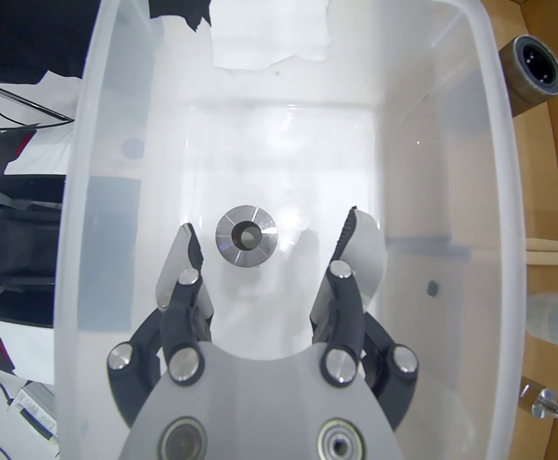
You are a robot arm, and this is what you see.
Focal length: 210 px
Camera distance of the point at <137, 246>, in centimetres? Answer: 17.1 centimeters.
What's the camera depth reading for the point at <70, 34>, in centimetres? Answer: 29.5 centimeters.
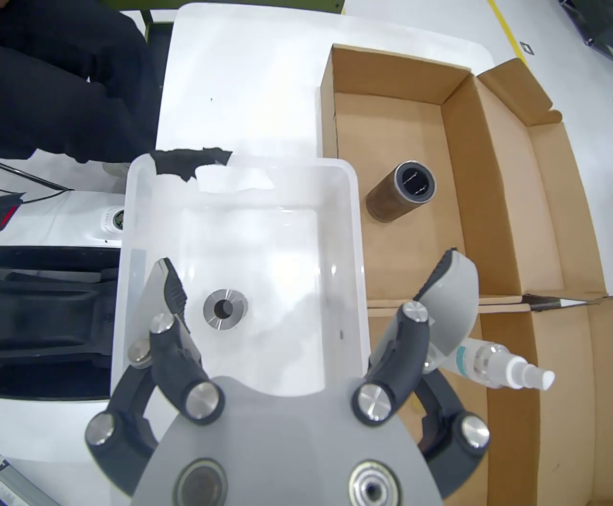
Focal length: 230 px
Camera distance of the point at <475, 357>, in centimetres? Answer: 20.0 centimeters.
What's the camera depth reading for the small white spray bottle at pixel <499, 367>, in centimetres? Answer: 17.8 centimeters.
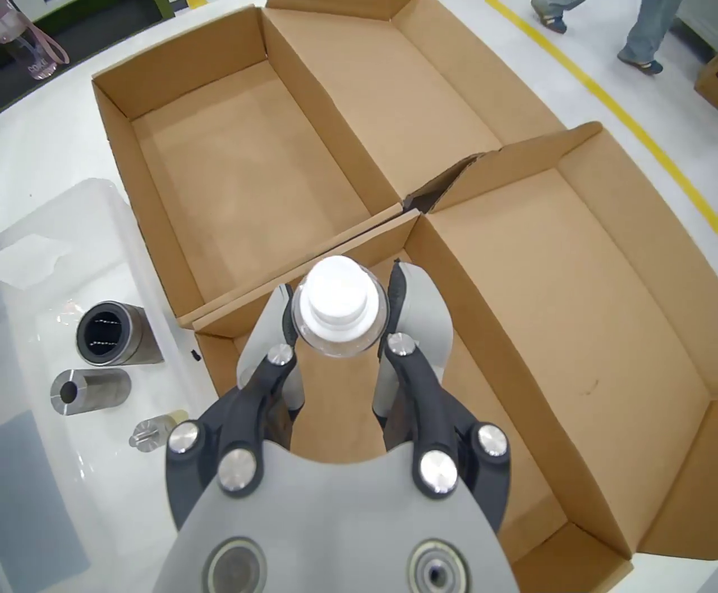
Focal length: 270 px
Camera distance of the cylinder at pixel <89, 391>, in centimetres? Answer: 21.1 centimeters.
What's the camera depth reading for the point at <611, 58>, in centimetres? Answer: 121.2 centimeters.
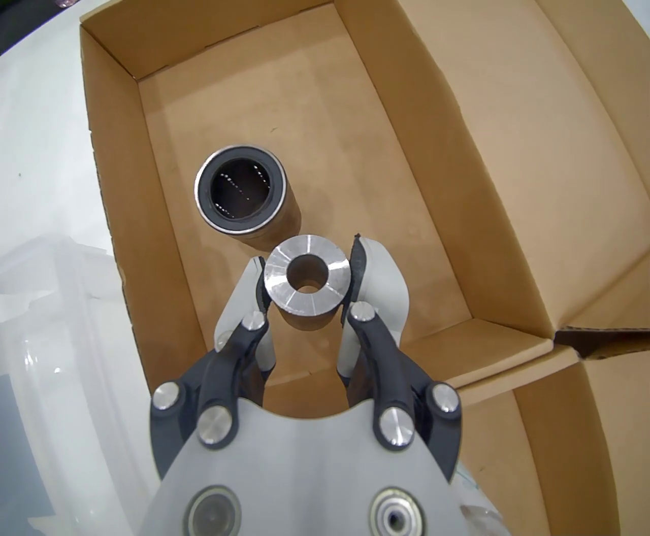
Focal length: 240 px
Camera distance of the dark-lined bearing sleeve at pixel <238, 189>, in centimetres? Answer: 14.6 centimeters.
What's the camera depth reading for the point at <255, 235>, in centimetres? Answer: 13.2 centimeters.
